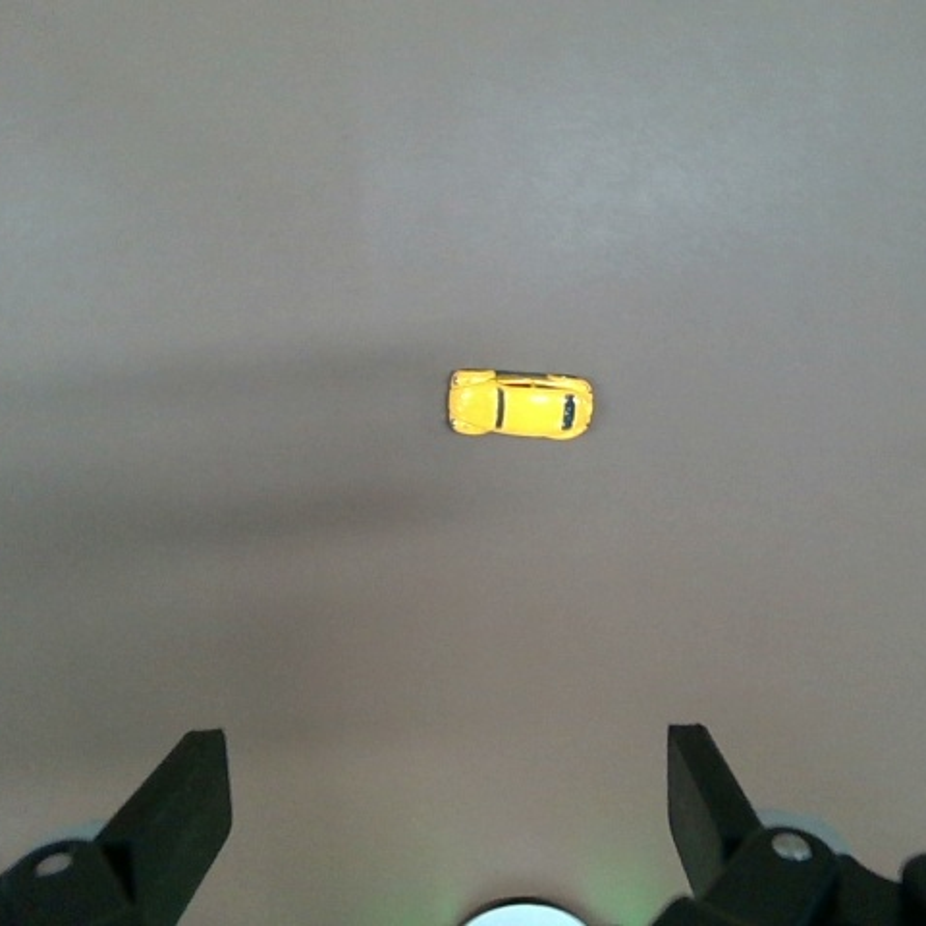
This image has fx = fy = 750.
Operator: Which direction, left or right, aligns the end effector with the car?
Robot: Right
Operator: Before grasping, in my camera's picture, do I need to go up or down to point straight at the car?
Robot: Up
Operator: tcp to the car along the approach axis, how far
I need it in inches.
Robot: 15.2 inches
